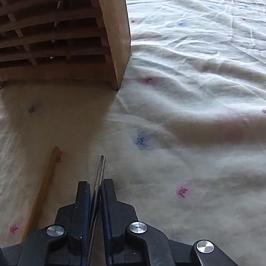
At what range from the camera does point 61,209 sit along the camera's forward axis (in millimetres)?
93

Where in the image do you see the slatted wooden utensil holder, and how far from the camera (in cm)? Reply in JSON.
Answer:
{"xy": [52, 29], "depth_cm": 14.1}

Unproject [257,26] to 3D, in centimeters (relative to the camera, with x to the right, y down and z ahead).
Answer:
(17.0, -13.3, 22.8)

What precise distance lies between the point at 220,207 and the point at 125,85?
119 millimetres

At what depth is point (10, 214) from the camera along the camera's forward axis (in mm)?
119

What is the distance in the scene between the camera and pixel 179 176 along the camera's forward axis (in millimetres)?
128

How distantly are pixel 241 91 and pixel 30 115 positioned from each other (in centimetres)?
17.6

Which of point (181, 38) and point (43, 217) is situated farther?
point (181, 38)

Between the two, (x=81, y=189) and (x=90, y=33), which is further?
(x=90, y=33)

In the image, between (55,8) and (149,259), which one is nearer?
(149,259)

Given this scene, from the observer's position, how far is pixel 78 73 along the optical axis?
0.173 meters

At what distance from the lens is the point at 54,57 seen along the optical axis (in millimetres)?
170

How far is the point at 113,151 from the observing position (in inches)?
5.62

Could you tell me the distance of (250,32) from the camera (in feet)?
0.720

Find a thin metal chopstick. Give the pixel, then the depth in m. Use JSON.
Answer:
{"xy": [100, 167], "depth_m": 0.136}

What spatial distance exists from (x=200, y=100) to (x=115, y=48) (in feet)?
0.250

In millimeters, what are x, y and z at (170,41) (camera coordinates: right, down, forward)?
(42, -96, 215)

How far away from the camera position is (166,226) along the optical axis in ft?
0.365

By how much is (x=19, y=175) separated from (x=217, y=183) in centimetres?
13.0
